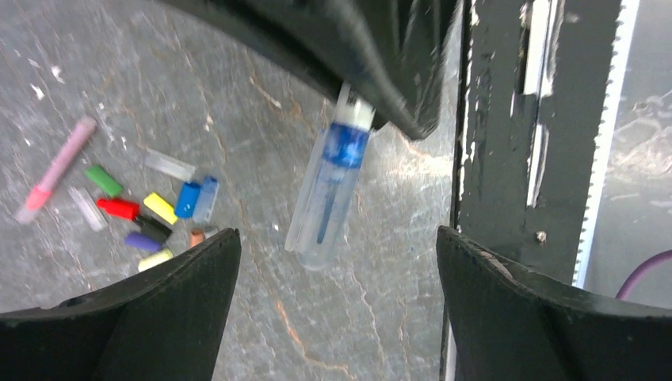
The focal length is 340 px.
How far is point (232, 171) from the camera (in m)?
0.302
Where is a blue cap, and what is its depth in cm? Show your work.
Pixel: (189, 192)
Edge pixels: (181, 217), (193, 182)
Size in pixels = sqrt((193 - 181)**2 + (217 - 182)**2) = 37 px
Real size ~ 3.3 cm
Distance from the camera = focal length * real size / size in pixels = 340 * 3.3 / 37 = 30.3 cm
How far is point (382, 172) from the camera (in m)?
0.302
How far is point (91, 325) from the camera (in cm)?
6.0
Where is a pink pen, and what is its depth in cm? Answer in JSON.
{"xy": [85, 127], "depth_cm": 28.4}
